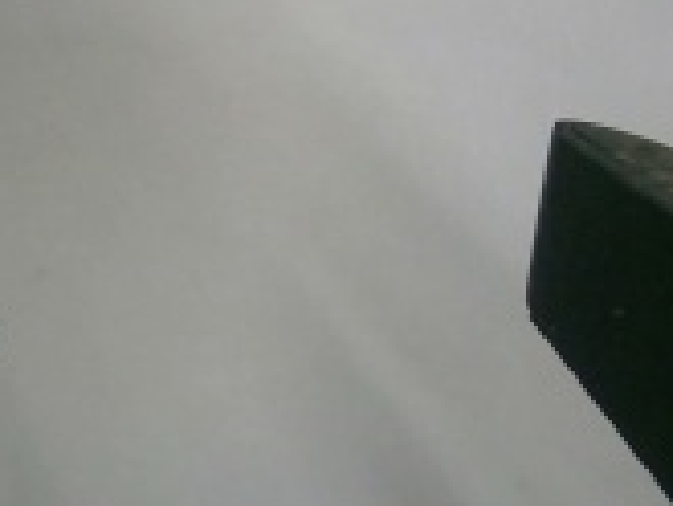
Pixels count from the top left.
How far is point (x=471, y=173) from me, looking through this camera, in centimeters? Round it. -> 20 centimeters.
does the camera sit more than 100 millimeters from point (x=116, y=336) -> Yes.
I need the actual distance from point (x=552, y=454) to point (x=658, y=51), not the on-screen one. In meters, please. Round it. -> 0.09 meters.
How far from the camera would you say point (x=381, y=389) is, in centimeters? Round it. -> 18 centimeters.
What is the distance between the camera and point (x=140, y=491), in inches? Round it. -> 7 inches.
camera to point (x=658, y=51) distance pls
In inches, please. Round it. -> 8 inches.
